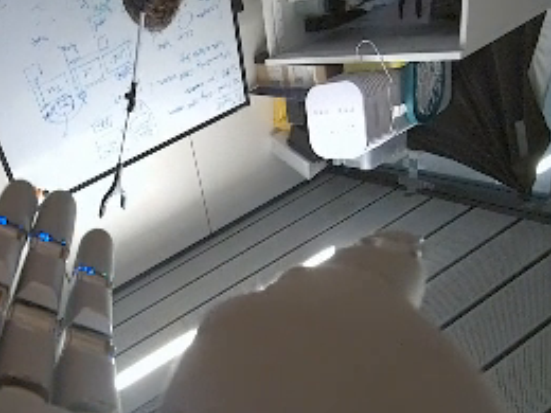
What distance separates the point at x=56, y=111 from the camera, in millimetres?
It's 1767 millimetres away.

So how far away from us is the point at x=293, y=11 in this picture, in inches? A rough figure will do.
97 inches, roughly.

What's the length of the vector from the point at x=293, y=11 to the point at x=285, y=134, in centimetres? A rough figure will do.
~55 centimetres

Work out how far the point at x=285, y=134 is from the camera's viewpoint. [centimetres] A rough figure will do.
I'd say 276 centimetres.

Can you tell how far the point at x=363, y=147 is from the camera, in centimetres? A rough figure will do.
The depth is 214 centimetres.

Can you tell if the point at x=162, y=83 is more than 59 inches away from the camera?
Yes

